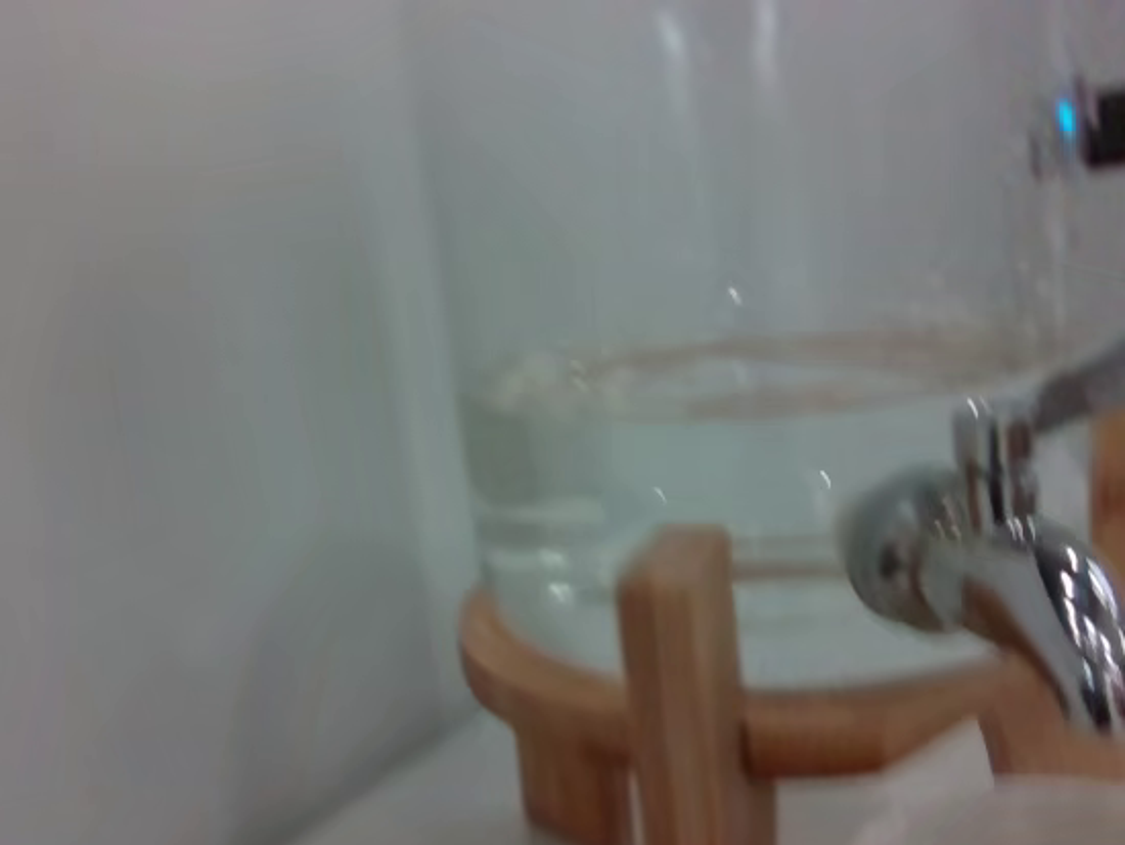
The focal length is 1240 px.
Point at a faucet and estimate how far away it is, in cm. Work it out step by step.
Pixel: (950, 547)
Opposite edges: (839, 539), (1078, 539)
Apparent size = 1078 − 839 = 239 px
Real size ≈ 4.5 cm
Depth = focal length × real size ÷ apparent size = 1240 × 4.5 ÷ 239 = 23.3 cm
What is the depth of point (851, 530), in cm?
25.5
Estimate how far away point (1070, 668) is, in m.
0.216
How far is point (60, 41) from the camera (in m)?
0.338
